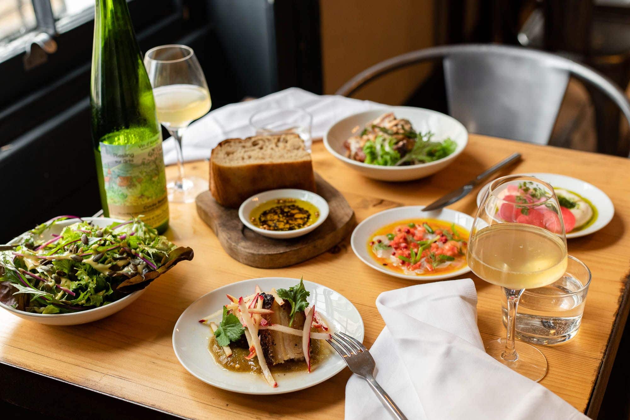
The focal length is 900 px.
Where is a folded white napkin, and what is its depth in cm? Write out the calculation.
Pixel: (244, 110)
Endpoints: (165, 142), (382, 105)
Apparent span = sqrt((382 - 165)^2 + (142 - 105)^2) = 220 px
Physical span: about 36.0 cm
Distance = focal length * physical span / apparent span = 900 * 36.0 / 220 = 147.3 cm
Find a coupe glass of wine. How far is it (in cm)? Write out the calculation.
Pixel: (518, 255)
Endpoints: (518, 175), (518, 372)
Apparent span = 372 - 175 = 197 px
Physical span: about 19.4 cm
Distance = focal length * physical span / apparent span = 900 * 19.4 / 197 = 88.6 cm
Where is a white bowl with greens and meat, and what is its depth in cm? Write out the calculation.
Pixel: (397, 142)
Endpoints: (323, 143), (467, 140)
Apparent span = sqrt((467 - 323)^2 + (143 - 140)^2) = 144 px
Physical span: about 20.8 cm
Distance = focal length * physical span / apparent span = 900 * 20.8 / 144 = 130.0 cm
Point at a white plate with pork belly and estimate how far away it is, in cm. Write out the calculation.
Pixel: (265, 335)
Endpoints: (172, 345), (361, 324)
Apparent span = sqrt((361 - 172)^2 + (345 - 324)^2) = 190 px
Physical span: about 19.7 cm
Distance = focal length * physical span / apparent span = 900 * 19.7 / 190 = 93.3 cm
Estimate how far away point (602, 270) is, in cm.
105.7
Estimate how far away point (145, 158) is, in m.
1.086
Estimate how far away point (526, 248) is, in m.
0.884
